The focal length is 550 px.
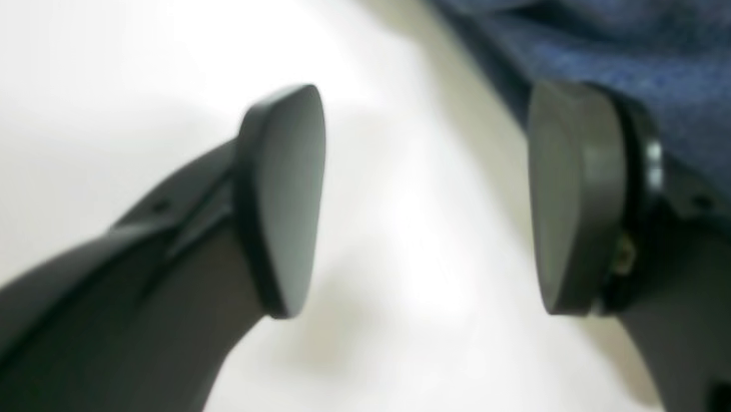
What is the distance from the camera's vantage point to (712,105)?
0.468 feet

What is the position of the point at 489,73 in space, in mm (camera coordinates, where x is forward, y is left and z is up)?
(149, -35, 38)

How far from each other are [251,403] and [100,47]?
0.404 ft

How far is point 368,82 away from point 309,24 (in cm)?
2.5

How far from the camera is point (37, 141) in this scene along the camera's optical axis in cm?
19.3

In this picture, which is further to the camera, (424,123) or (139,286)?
(424,123)

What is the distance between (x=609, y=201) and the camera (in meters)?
0.077

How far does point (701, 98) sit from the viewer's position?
0.468 ft

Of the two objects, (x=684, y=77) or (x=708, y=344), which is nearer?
(x=708, y=344)

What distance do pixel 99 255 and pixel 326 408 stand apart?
12.4cm

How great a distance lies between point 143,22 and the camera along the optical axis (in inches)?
6.93

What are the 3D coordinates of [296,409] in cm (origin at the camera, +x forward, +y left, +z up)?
(18.4, 2.0, -6.3)

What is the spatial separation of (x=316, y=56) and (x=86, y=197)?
0.296 ft

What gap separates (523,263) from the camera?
15.7 centimetres

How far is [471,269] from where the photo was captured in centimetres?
16.1

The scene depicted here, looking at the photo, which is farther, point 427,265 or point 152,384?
point 427,265

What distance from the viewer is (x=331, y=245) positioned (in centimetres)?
17.1

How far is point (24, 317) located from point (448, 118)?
11.5 centimetres

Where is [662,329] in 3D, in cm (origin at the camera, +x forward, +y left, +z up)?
(8.0, -4.6, -1.9)

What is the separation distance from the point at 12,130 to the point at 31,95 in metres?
0.014

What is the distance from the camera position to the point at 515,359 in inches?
6.40
